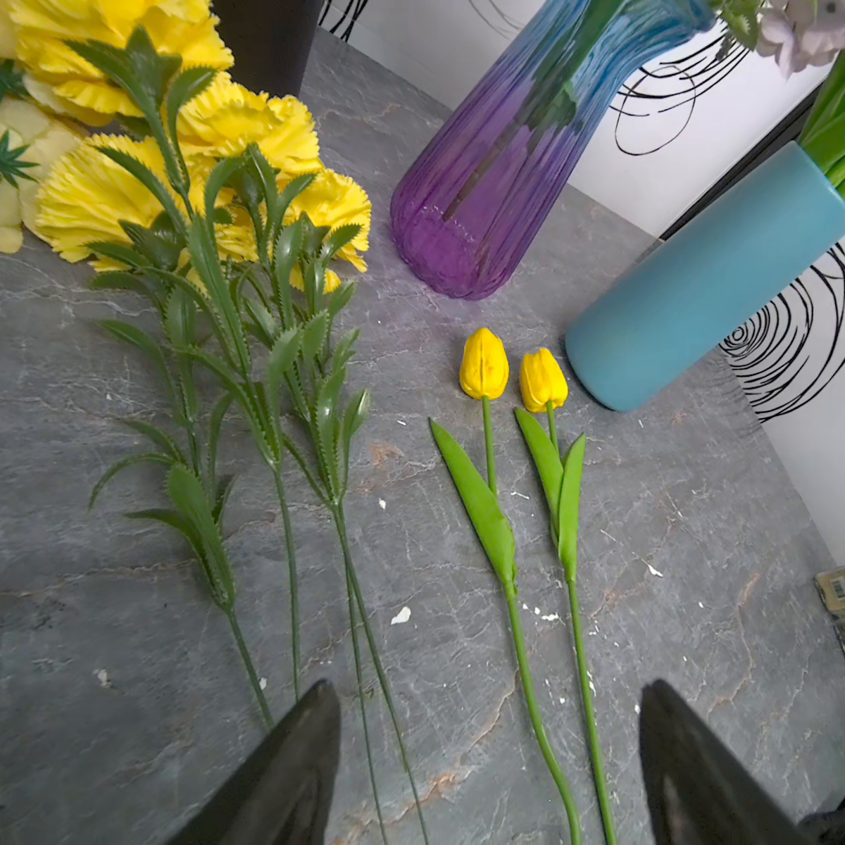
Suppose someone exchanges the positions of the purple vase at (476, 195) and the blue vase at (710, 277); where would the purple vase at (476, 195) sit relative to the blue vase at (710, 277) in the photo, right or left?
Right
From the camera's view, to catch the purple vase at (476, 195) before it topples sideways into the blue vase at (710, 277), put the support on its left or right side?
Right
